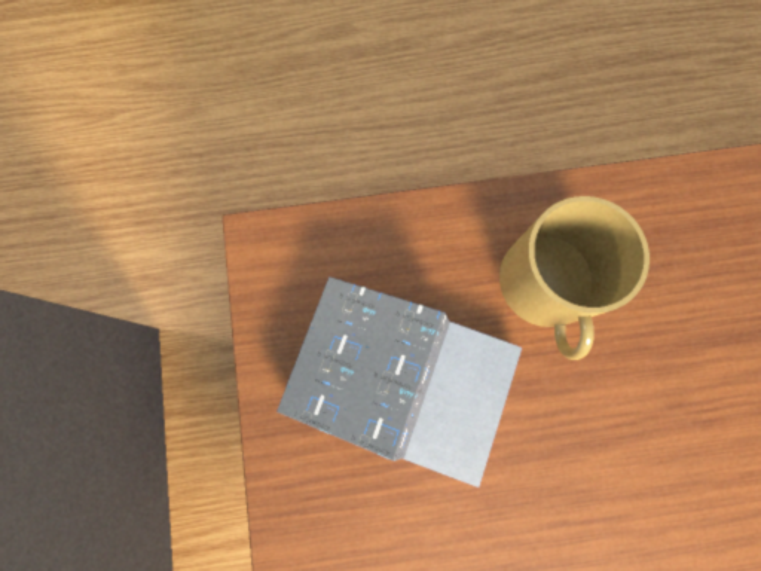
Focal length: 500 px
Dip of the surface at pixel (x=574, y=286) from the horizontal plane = 0°
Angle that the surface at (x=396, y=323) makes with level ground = 15°
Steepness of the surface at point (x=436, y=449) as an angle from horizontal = 0°
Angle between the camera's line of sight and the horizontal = 79°
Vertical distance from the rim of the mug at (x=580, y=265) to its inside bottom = 97 millimeters
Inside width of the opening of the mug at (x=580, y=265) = 85 millimeters
